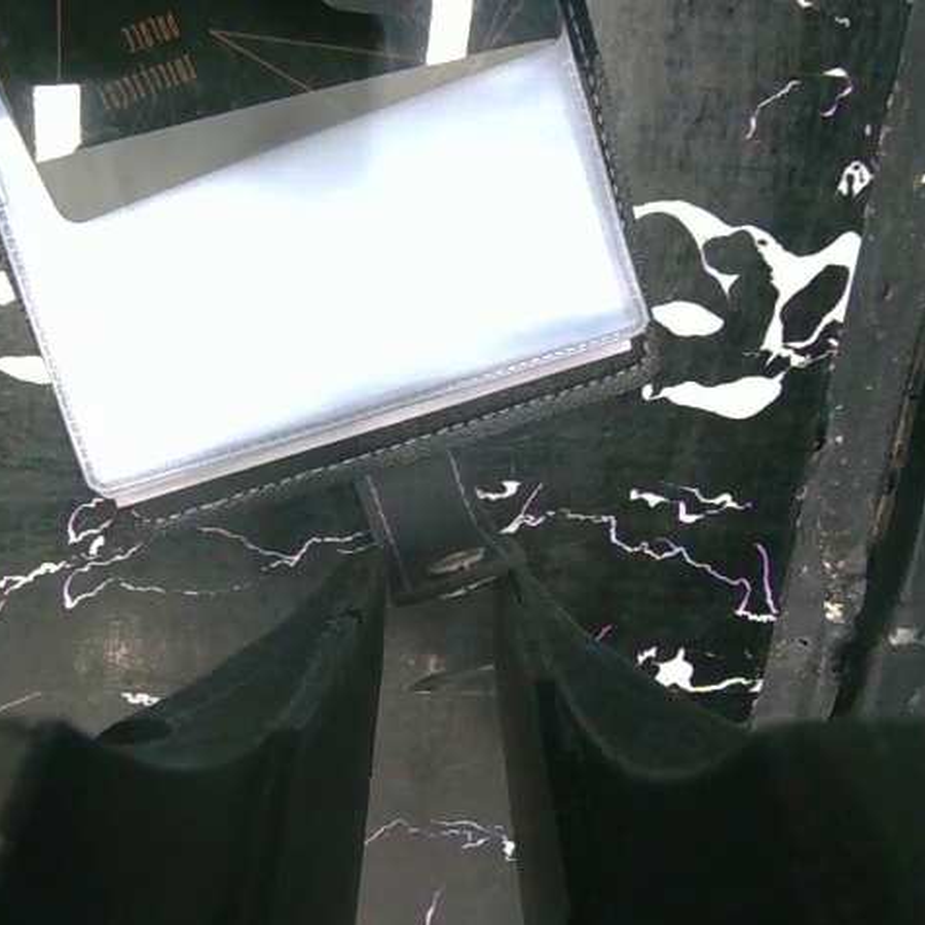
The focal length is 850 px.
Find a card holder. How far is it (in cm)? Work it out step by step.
Position in the image: (332, 296)
Edge pixels: (9, 269), (603, 120)
Apparent span = √((603 − 9)² + (269 − 120)²) = 612 px
Real span ≈ 9.6 cm
Depth = focal length × real span ÷ apparent span = 850 × 9.6 ÷ 612 = 13.3 cm
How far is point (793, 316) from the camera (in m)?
0.17
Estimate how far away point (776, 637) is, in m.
0.19
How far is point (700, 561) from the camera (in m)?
0.18
